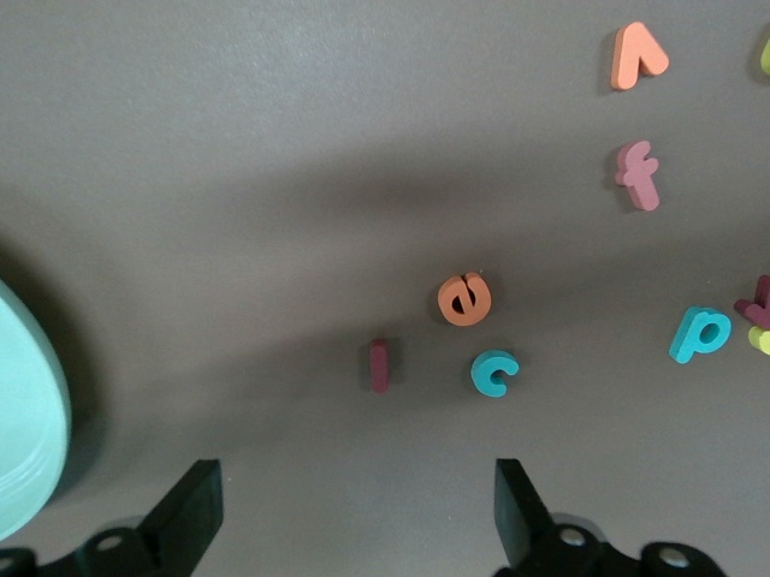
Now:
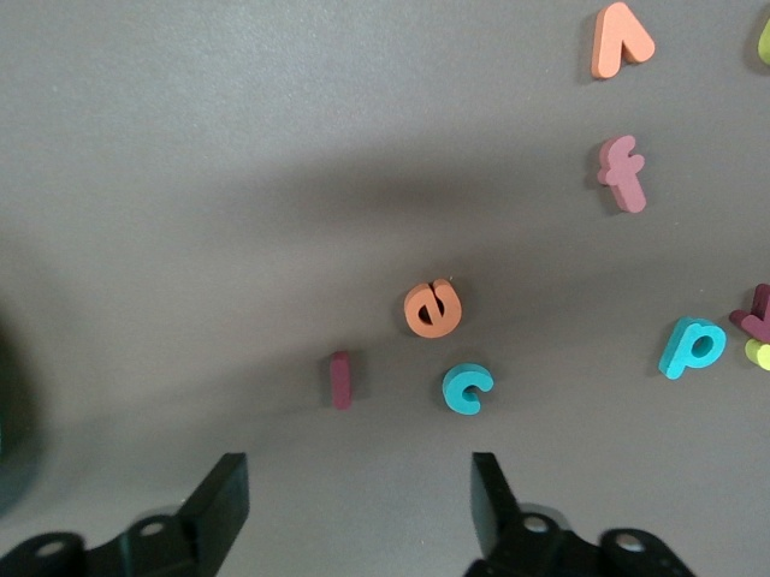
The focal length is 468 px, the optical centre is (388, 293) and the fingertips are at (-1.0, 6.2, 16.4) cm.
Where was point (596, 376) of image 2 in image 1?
[612, 361]
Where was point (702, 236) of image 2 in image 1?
[709, 231]
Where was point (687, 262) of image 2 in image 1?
[696, 256]
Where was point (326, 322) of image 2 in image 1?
[364, 311]
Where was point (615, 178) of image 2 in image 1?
[631, 179]
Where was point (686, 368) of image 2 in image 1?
[694, 353]
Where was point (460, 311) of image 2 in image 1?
[489, 302]
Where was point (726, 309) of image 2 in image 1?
[731, 299]
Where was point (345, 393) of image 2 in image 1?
[383, 378]
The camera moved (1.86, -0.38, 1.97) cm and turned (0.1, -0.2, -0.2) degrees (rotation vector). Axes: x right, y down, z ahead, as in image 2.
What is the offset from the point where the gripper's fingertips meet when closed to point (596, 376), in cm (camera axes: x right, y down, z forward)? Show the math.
Same point in image 1: (612, 361)
Lens distortion: small
Without the rotation = (612, 361) rotated by (-0.1, 0.2, 0.2) degrees = (614, 363)
Parallax in x = 614 - 596 = 18 px
Pixels from centre = 614 - 388 = 226 px
Depth = (focal length · move right - pixels from centre · move ahead) / parallax = (468 · 1.86 - 226 · 1.97) / 18 = (870.48 - 445.22) / 18 = 425.26 / 18 = 23.6 cm
Right of the camera = (x - centre x) · depth / focal length = (596 - 388) · 23.6 / 468 = 10.5 cm
Down from the camera = (y - centre y) · depth / focal length = (376 - 293) · 23.6 / 468 = 4.2 cm
Offset = (right, down, depth) - fingertips = (10.5, 4.2, 23.6) - (-1.0, 6.2, 16.4) = (11.5, -2.0, 7.2) cm
Between the fingers? no
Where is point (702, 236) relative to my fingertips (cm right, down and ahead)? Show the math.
Same point in image 1: (709, 231)
Lens distortion: small, but there's too little parallax to triangulate reliably
Depth ≈ 21.2 cm
Right of the camera ≈ 14.4 cm
Down from the camera ≈ -2.6 cm
Offset = (right, down, depth) - fingertips = (14.4, -2.6, 21.2) - (-1.0, 6.2, 16.4) = (15.4, -8.8, 4.8) cm
Between the fingers? no
